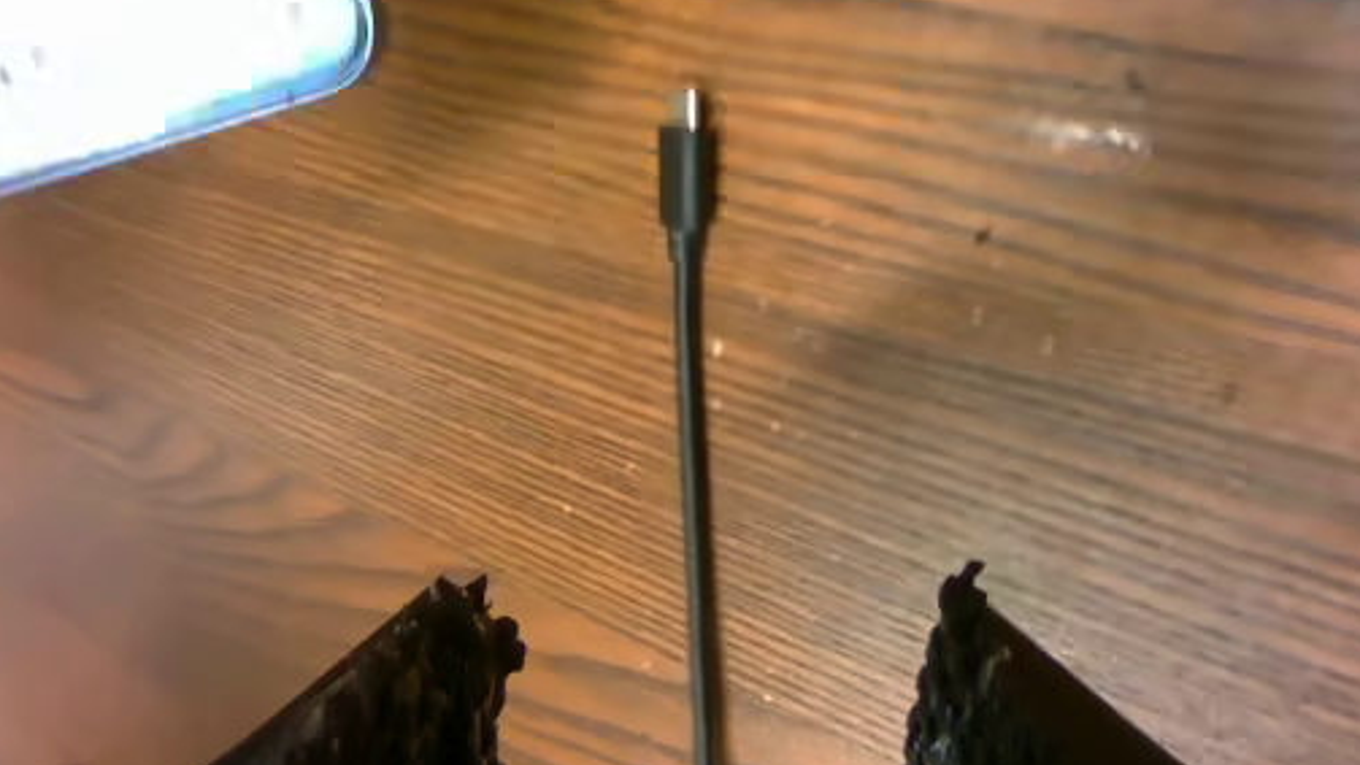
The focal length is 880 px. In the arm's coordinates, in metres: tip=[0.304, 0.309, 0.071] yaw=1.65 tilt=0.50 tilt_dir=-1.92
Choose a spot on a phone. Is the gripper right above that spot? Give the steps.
Phone: at (117, 4)
Spot straight below the gripper: (910, 411)
Offset right in the picture: about -0.085 m
Offset up in the picture: about 0.069 m
Picture right, in the arm's axes = (cos(yaw), sin(yaw)) = (cos(1.65), sin(1.65)) = (-0.079, 0.997)
Picture up, in the arm's axes = (-sin(yaw), cos(yaw)) = (-0.997, -0.079)
Move = offset right * picture right + offset up * picture up = -0.085 * (-0.079, 0.997) + 0.069 * (-0.997, -0.079) = (-0.062, -0.090) m
New position = tip + move = (0.304, 0.309) + (-0.062, -0.090) = (0.242, 0.219) m
Distance to move = sqrt((-0.062)^2 + (-0.090)^2) = 0.109 m
Lined up (within 0.02 m)? 0.109 >= 0.02, so no
